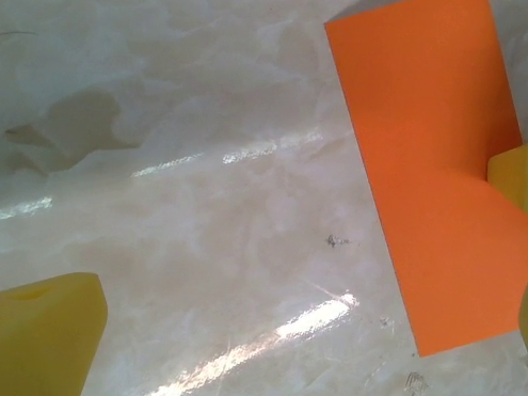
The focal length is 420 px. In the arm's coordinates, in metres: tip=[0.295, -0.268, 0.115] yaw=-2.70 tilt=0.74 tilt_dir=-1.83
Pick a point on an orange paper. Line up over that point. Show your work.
Orange paper: pixel (419, 64)
Going straight down, the gripper lands at: (193, 239)
Error right in the picture: about 0.107 m
Error up in the picture: about 0.086 m
Picture right, in the arm's axes = (cos(yaw), sin(yaw)) = (cos(-2.70), sin(-2.70)) = (-0.904, -0.427)
Picture up, in the arm's axes = (-sin(yaw), cos(yaw)) = (0.427, -0.904)
Move = error right * picture right + error up * picture up = 0.107 * (-0.904, -0.427) + 0.086 * (0.427, -0.904) = (-0.060, -0.123) m
Target = tip + move = (0.295, -0.268) + (-0.060, -0.123) = (0.235, -0.391) m
Distance to move = sqrt((-0.060)^2 + (-0.123)^2) = 0.137 m
Already lined up (within 0.02 m)? 0.137 >= 0.02, so no
